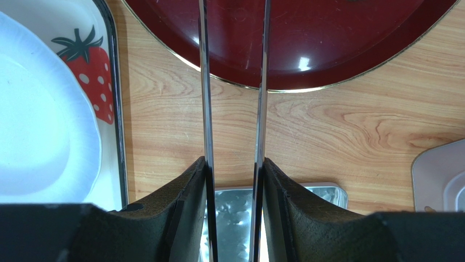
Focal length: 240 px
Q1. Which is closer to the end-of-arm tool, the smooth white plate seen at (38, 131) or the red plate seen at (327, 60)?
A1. The red plate

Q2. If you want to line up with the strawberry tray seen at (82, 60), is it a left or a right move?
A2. Left

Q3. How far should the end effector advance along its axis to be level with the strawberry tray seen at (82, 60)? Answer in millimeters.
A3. Approximately 105 mm

